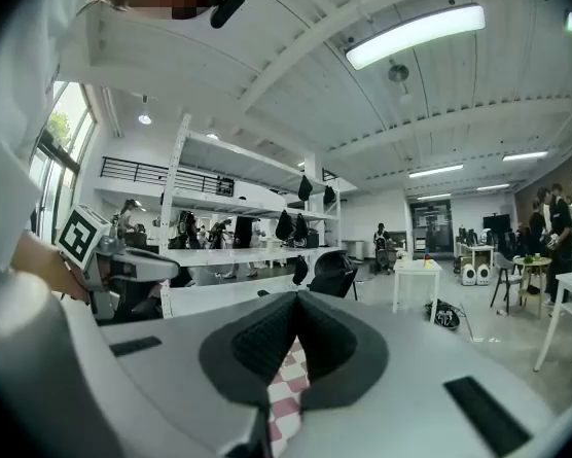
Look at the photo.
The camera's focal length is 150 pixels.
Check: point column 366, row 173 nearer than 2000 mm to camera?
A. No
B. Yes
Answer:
A.
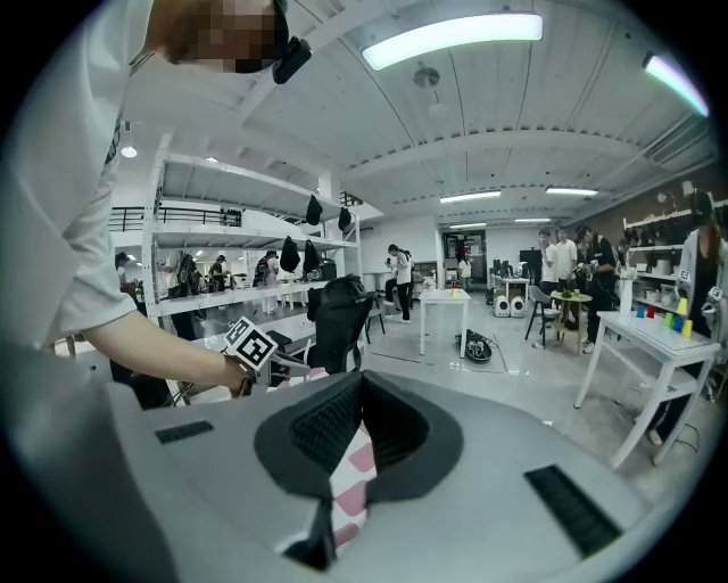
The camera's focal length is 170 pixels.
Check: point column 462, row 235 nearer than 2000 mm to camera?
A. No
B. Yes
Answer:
A.
